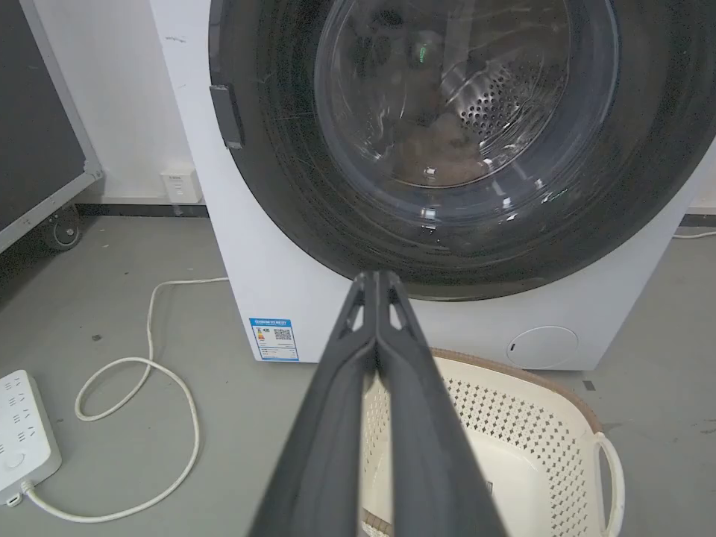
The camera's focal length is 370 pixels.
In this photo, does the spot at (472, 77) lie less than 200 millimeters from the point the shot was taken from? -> no
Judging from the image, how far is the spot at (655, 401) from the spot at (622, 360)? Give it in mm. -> 92 millimeters
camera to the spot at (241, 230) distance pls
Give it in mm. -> 501 millimeters
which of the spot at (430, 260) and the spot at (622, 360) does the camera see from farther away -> the spot at (622, 360)
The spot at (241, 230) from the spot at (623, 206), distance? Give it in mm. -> 461 millimeters
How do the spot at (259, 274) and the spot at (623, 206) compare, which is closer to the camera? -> the spot at (623, 206)
